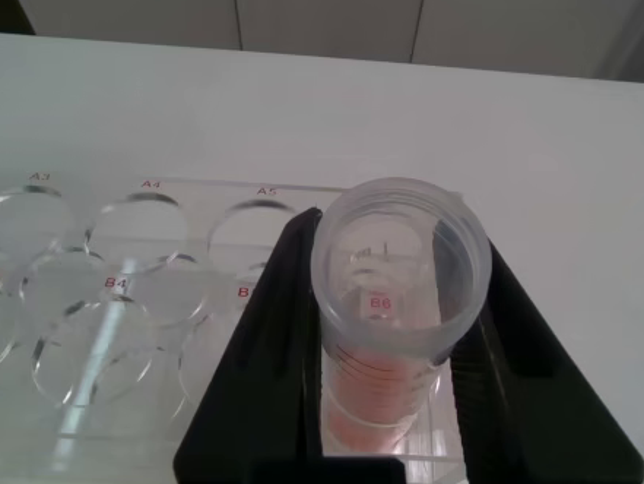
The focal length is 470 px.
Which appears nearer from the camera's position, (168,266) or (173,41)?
(168,266)

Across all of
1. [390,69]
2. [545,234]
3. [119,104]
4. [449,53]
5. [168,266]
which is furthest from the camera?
[449,53]

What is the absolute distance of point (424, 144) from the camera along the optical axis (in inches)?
10.06

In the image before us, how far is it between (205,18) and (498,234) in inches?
37.71

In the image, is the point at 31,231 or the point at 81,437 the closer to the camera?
the point at 31,231

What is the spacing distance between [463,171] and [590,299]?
0.283 feet

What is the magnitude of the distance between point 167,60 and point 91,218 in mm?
186

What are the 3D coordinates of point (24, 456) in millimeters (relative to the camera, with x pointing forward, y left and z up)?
(164, 103, -74)

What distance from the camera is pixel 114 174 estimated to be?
0.789 ft

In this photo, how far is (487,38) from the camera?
0.92 metres

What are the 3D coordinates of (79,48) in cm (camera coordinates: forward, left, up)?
(29.9, 15.2, 12.1)

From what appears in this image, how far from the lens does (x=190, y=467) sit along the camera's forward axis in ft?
0.21

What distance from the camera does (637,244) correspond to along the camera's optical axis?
0.721ft

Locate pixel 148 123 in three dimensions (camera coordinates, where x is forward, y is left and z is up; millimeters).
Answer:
(261, 95, 65)

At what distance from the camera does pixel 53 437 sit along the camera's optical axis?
0.17 meters

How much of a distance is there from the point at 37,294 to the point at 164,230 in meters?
0.04

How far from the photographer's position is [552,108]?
273mm

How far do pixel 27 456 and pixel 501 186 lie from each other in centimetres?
23.2

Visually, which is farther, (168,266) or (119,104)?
(119,104)

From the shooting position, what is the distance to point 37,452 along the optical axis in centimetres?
16.4

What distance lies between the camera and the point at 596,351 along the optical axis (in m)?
0.19

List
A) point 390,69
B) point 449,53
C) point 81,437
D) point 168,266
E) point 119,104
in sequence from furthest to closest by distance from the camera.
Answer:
point 449,53
point 390,69
point 119,104
point 81,437
point 168,266

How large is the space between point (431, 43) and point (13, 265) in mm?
1019
